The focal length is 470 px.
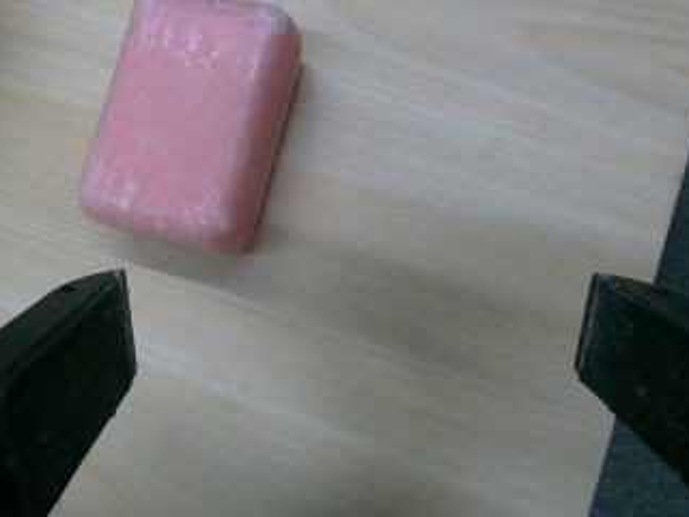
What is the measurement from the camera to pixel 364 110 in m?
0.161

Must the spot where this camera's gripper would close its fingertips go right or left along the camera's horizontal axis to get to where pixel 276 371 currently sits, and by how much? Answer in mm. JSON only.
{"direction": "left", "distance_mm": 24}

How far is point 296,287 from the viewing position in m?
0.157

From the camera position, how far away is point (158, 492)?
0.505ft

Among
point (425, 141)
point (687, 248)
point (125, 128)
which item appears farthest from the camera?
point (687, 248)

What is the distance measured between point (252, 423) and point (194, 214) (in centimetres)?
7.2

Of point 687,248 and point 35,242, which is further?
point 687,248

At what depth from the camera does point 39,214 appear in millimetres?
169

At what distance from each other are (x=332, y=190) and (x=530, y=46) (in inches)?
3.16

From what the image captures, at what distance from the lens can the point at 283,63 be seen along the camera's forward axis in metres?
0.142

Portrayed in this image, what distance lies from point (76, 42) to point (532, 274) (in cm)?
18.8

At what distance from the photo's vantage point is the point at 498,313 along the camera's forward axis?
150 millimetres

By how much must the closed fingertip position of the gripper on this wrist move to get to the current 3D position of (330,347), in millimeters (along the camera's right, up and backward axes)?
(-6, -23, -41)

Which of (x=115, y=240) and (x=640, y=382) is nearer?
(x=640, y=382)

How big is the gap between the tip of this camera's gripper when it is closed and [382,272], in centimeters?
4.3

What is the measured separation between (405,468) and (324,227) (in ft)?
0.266

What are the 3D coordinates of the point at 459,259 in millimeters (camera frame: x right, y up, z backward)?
(36, 0, -153)

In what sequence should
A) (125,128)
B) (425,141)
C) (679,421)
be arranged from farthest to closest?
(425,141) → (125,128) → (679,421)

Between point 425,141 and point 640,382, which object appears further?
point 425,141

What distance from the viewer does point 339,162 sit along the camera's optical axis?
0.160 meters

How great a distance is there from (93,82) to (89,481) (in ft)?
0.481

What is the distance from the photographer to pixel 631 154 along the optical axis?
0.495 ft

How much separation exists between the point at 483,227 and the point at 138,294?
120 millimetres

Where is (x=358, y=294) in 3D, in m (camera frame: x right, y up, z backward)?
(0.004, -0.012, -0.155)

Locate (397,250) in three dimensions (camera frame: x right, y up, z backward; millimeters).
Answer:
(17, 2, -155)

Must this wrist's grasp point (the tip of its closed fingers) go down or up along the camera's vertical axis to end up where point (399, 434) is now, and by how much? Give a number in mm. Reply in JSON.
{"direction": "down", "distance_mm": 49}

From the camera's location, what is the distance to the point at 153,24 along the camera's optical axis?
0.462ft
